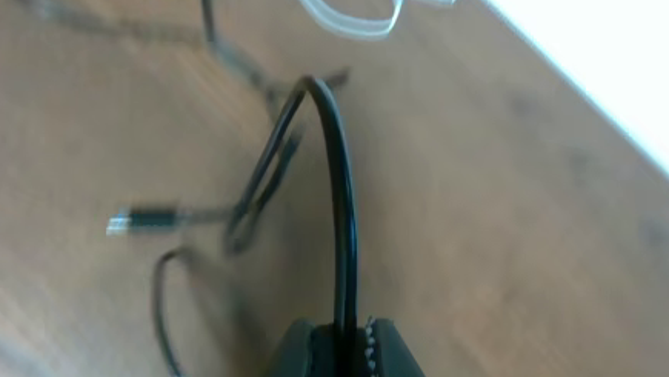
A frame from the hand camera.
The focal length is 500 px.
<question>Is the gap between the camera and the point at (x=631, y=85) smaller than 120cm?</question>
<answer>Yep.</answer>
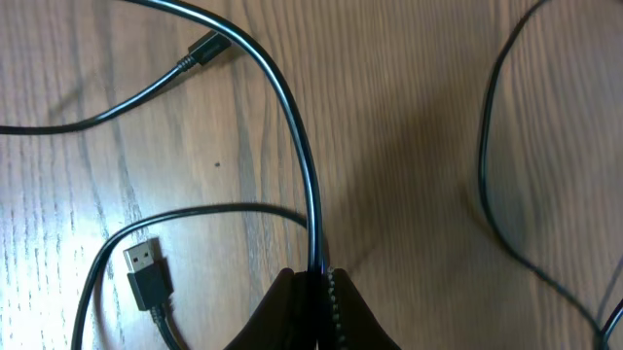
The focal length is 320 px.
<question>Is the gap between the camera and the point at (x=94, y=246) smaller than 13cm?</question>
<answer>Nope.</answer>
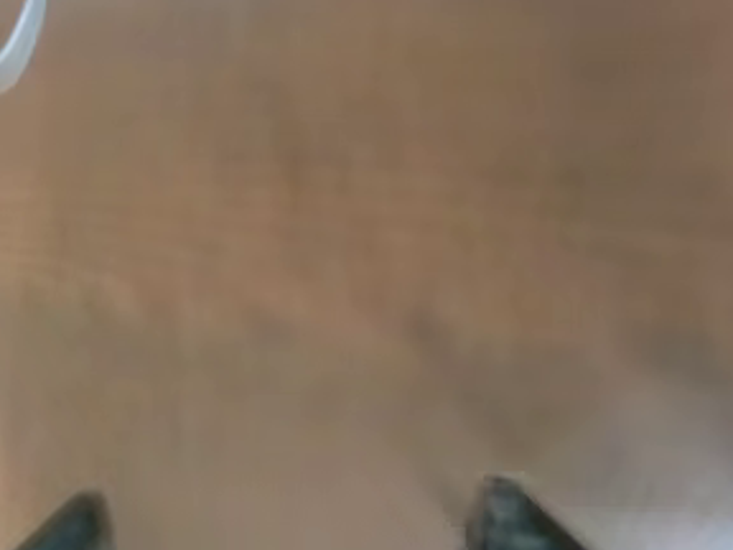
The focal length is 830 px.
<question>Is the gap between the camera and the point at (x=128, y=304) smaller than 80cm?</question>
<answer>Yep.</answer>
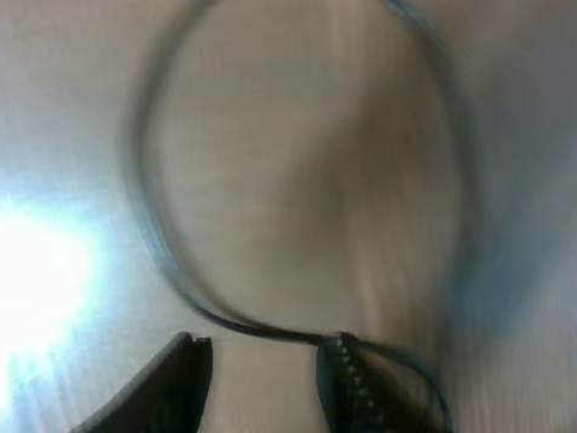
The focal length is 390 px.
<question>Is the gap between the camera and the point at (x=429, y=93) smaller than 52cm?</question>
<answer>Yep.</answer>
